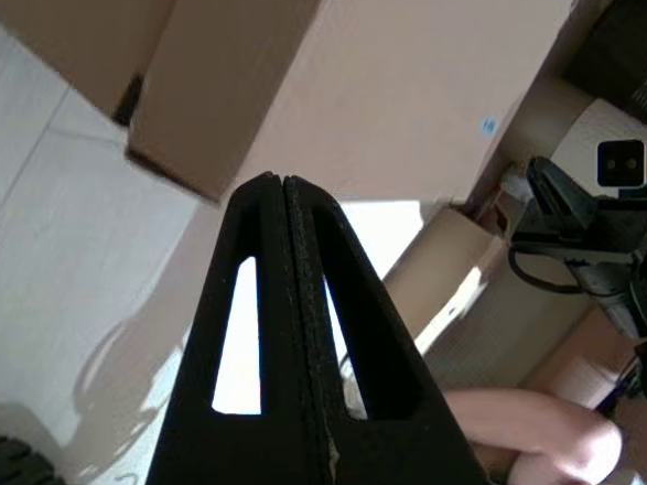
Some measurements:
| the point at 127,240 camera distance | 18.7 inches. |
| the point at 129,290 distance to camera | 20.2 inches. |
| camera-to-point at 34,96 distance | 13.3 inches. |
